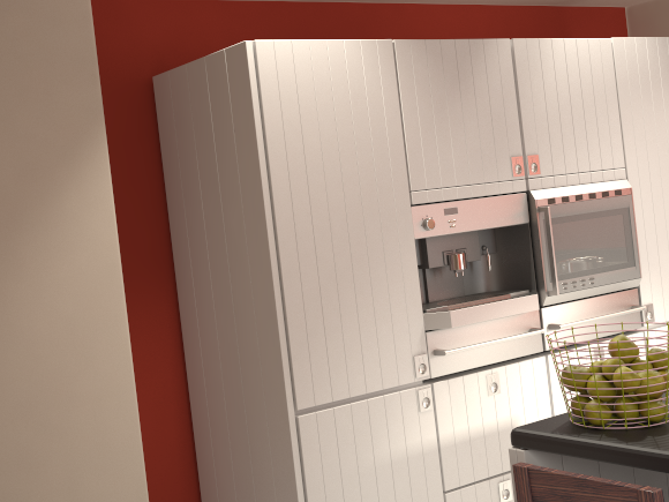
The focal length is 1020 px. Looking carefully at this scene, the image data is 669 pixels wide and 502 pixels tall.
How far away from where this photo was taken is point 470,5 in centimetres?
512

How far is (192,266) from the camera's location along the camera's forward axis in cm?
394

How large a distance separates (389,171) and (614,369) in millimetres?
1353

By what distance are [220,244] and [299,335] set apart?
48 cm

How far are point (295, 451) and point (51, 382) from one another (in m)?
0.86

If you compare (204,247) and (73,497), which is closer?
(73,497)

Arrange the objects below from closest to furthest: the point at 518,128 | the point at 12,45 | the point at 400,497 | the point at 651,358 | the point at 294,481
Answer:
the point at 651,358
the point at 12,45
the point at 294,481
the point at 400,497
the point at 518,128

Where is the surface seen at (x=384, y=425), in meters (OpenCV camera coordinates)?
(0.18, 0.63, 3.76)

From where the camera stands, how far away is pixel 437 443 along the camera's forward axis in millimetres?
3923

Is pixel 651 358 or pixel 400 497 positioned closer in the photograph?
pixel 651 358

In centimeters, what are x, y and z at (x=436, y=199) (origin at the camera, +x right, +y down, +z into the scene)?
(39, -20, 395)

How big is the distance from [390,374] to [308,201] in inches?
28.2

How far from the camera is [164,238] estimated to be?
4.06 metres

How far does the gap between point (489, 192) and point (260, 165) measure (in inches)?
42.4

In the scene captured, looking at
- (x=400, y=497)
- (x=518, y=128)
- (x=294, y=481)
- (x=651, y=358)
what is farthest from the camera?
(x=518, y=128)

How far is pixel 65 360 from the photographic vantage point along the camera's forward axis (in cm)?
334

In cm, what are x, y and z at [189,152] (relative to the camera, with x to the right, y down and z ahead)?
(-55, -37, 385)

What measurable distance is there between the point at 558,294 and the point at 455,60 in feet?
3.38

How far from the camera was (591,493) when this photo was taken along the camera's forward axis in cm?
229

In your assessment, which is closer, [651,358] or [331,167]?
[651,358]

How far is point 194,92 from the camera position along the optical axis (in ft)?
12.4

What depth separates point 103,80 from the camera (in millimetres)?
3921

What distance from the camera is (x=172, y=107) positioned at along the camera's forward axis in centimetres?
392
